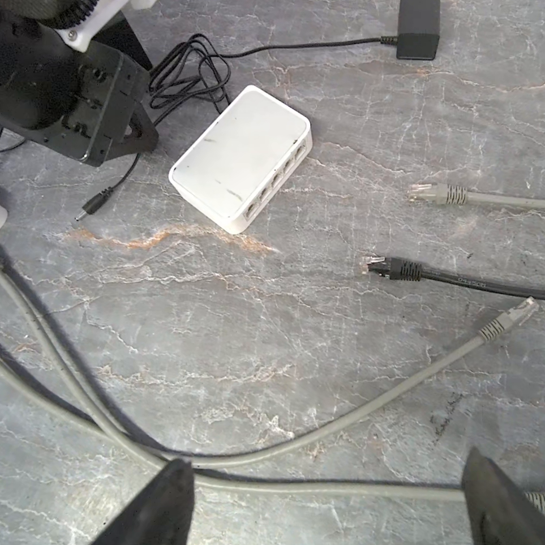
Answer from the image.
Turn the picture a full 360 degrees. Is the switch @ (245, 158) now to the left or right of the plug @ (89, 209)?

right

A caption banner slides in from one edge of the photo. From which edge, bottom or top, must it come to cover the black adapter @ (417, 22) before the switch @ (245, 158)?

top

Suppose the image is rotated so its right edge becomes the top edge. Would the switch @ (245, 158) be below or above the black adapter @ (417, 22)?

below

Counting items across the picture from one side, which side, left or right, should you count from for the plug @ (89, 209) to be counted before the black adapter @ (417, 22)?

left

